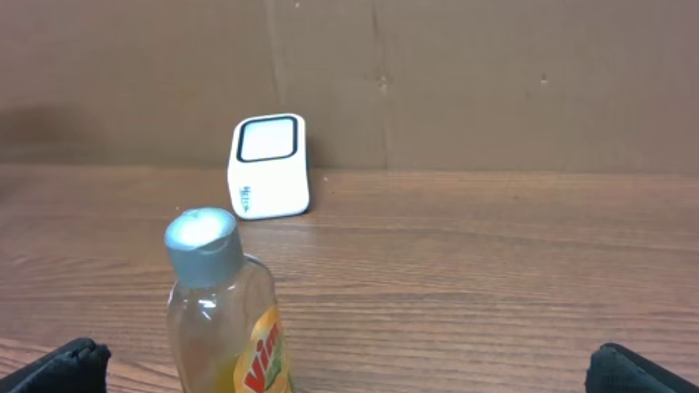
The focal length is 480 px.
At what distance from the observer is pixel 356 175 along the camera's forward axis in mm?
647

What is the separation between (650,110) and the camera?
526 millimetres

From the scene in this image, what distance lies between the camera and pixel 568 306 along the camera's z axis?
370 millimetres

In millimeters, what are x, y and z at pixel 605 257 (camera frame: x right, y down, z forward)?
(228, 55, 421)

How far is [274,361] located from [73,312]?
29.5cm

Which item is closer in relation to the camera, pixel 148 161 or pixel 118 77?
pixel 118 77

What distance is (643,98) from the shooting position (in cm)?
52.3

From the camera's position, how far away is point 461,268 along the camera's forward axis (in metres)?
0.432

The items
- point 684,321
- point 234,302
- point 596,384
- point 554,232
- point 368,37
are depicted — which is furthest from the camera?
point 368,37

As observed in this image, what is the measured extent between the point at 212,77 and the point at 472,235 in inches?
16.98

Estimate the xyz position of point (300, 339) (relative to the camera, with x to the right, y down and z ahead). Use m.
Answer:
(-0.037, 0.110, 0.373)

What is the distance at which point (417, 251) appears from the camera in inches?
18.22

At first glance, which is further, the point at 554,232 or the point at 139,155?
the point at 139,155

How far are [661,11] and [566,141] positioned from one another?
0.539ft

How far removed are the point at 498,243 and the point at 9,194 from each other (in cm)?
70.9

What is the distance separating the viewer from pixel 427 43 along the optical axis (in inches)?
22.33

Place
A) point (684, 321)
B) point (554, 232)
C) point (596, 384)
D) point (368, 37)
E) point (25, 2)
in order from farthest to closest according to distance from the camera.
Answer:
point (25, 2)
point (368, 37)
point (554, 232)
point (684, 321)
point (596, 384)

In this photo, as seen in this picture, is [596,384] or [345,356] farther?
[345,356]

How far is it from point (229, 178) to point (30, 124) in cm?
53.4

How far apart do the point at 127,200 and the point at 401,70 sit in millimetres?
403

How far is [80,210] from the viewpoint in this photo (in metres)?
0.640

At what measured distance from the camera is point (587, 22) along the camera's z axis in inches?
19.93

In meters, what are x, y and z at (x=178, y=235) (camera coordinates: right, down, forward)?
(-0.072, 0.017, 0.204)
